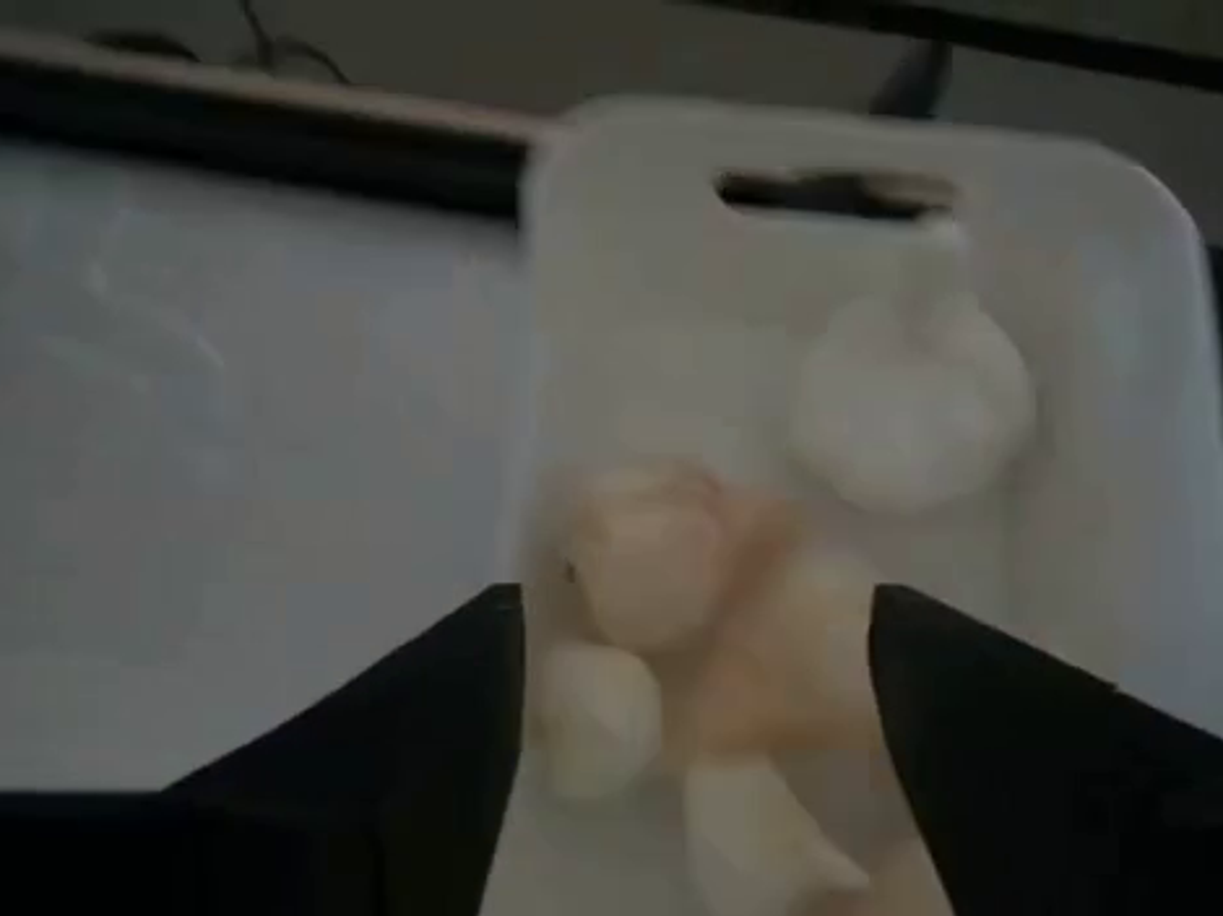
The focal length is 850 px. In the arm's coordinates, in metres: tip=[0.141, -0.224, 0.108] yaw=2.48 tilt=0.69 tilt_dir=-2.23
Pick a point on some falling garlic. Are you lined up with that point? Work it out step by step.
Falling garlic: at (659, 563)
Where the gripper would land if lowered vertically: (679, 675)
Offset right in the image ≈ -0.004 m
Offset up in the image ≈ 0.022 m
Image right, in the arm's axes = (cos(yaw), sin(yaw)) = (cos(2.48), sin(2.48)) = (-0.789, 0.614)
Image up, in the arm's axes = (-sin(yaw), cos(yaw)) = (-0.614, -0.789)
Move = offset right · image right + offset up · image up = -0.004 · (-0.789, 0.614) + 0.022 · (-0.614, -0.789) = (-0.010, -0.020) m
Target = tip + move = (0.141, -0.224) + (-0.010, -0.020) = (0.131, -0.244) m
Distance to move = √((-0.010)² + (-0.020)²) = 0.022 m
Lined up (within 0.02 m)? 0.022 ≥ 0.02, so no
